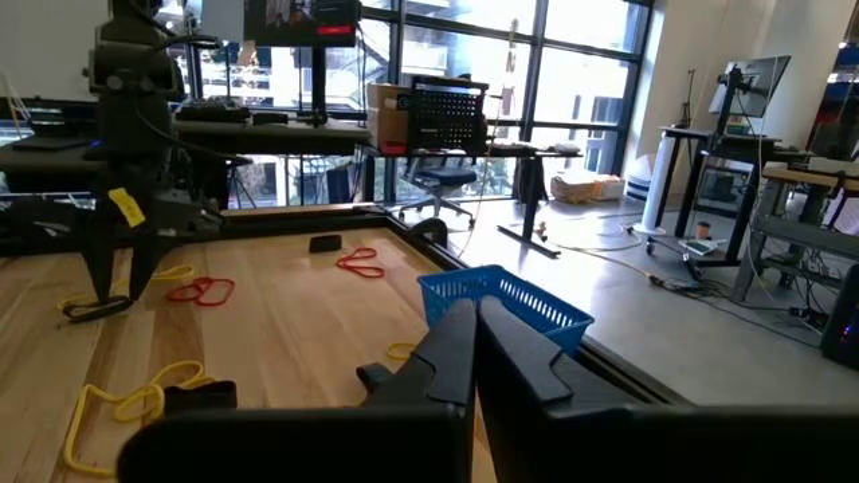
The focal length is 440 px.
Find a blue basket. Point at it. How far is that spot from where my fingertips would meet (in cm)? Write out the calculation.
Where the fingertips would meet: at (479, 317), depth ≈ 10.9 cm
Blue basket: at (508, 287), depth ≈ 49.8 cm
Ahead = object depth - fingertip depth = 49.8 - 10.9 = 38.9 cm
Right of the fingertips ≈ 7.0 cm
Down from the fingertips ≈ 3.3 cm
Total distance = sqrt(ahead^2 + right^2 + down^2) = sqrt(38.9^2 + 7.0^2 + 3.3^2) = 39.7 cm
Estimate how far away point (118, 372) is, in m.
0.37
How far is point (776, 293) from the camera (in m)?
2.81
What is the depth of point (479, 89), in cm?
234.0
